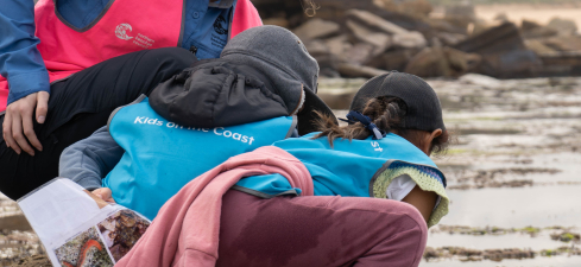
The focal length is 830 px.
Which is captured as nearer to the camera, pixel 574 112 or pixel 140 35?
pixel 140 35

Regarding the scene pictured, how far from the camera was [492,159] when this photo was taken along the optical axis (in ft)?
24.9

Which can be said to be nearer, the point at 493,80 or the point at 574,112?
the point at 574,112

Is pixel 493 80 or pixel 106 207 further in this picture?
pixel 493 80

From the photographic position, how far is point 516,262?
385 centimetres

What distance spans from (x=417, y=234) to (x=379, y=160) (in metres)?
0.24

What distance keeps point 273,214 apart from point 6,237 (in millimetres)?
2620

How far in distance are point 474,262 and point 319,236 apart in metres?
2.12

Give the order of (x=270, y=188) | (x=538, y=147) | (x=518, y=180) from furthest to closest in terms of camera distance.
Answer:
(x=538, y=147) > (x=518, y=180) > (x=270, y=188)

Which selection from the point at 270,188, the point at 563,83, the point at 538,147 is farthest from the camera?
the point at 563,83

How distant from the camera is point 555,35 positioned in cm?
2694

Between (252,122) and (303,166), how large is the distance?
0.24m

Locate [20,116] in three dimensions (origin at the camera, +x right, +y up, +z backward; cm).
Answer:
(-78, 5, -244)

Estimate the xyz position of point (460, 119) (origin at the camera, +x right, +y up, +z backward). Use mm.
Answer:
(2290, 191, -11117)

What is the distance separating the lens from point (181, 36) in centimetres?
268

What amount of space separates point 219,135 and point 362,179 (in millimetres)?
383

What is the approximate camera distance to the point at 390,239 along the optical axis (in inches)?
75.0

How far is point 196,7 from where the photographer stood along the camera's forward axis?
2.69 m

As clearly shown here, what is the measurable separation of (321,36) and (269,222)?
1852 cm

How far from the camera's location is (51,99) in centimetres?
249

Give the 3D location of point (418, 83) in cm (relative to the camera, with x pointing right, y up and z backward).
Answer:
(36, 14, -234)

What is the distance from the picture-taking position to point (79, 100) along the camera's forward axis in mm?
2476

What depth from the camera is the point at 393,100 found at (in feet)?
7.62
